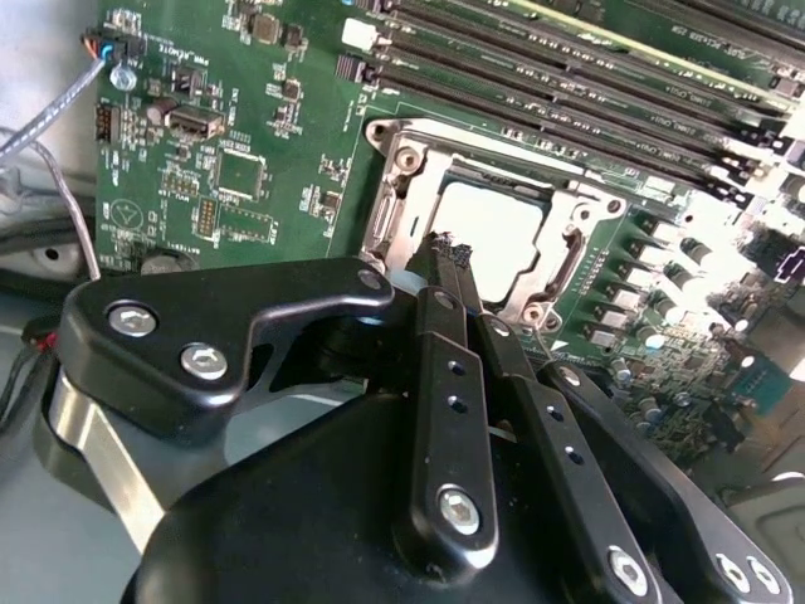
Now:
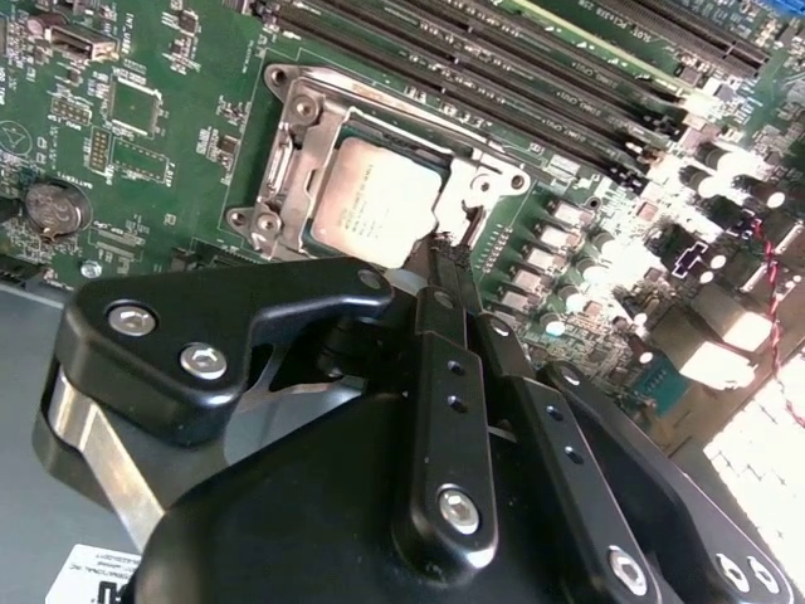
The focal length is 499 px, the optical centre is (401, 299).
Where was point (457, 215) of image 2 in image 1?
[557, 245]
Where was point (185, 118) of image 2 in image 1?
[288, 179]
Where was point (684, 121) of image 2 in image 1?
[784, 133]
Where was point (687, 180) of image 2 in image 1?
[783, 186]
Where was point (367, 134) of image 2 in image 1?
[469, 177]
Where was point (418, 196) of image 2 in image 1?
[518, 230]
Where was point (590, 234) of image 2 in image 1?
[686, 248]
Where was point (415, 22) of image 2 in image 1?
[511, 66]
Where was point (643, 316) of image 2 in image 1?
[744, 322]
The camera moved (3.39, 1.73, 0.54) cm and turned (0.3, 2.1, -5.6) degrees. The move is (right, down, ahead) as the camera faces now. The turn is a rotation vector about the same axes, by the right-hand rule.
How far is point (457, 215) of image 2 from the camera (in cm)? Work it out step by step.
Match in image 1: (557, 245)
Lens distortion: small
With the camera's turn undone = (557, 245) rotated by (-0.3, -2.1, 5.6) degrees = (541, 263)
Disparity in x = 541 - 457 = 84 px
Pixels from centre = 541 - 401 = 140 px
Depth = (focal length * move right - pixels from centre * move ahead) / disparity = (499 * 3.39 - 140 * 0.54) / 84 = (1691.61 - 75.6) / 84 = 1616.01 / 84 = 19.2 cm
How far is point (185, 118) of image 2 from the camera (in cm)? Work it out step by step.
Match in image 1: (288, 179)
Lens distortion: small
With the camera's turn undone = (288, 179) rotated by (-0.3, -2.1, 5.6) degrees = (281, 169)
Disparity in x = 281 - 185 = 96 px
Pixels from centre = 281 - 401 = -120 px
Depth = (focal length * move right - pixels from centre * move ahead) / disparity = (499 * 3.39 - (-120) * 0.54) / 96 = (1691.61 - (-64.8)) / 96 = 1756.41 / 96 = 18.3 cm
